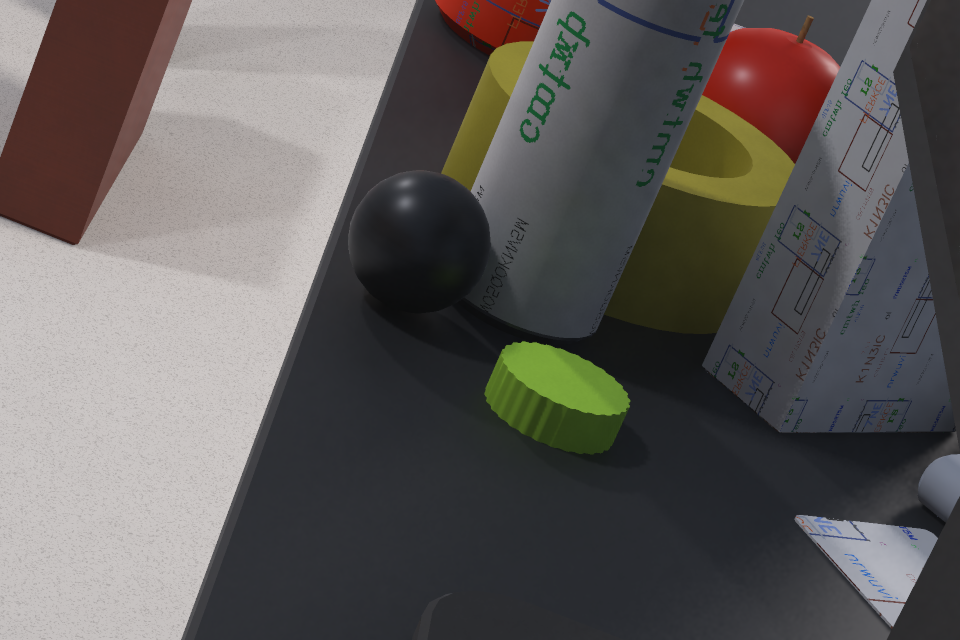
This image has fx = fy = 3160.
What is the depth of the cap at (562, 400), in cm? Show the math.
Physical size: about 4.0 cm
Opposite edges: (494, 369), (619, 426)
Apparent size = sqrt((619 - 494)^2 + (426 - 369)^2) = 137 px
Distance from the camera = focal length * physical size / apparent size = 3160 * 4.0 / 137 = 92.3 cm
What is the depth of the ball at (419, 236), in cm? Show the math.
Physical size: about 4.2 cm
Opposite edges: (419, 170), (419, 312)
Apparent size = 312 - 170 = 142 px
Distance from the camera = focal length * physical size / apparent size = 3160 * 4.2 / 142 = 93.5 cm
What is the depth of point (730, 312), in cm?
99.5
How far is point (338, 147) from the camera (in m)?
3.101
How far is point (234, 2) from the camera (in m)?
3.372
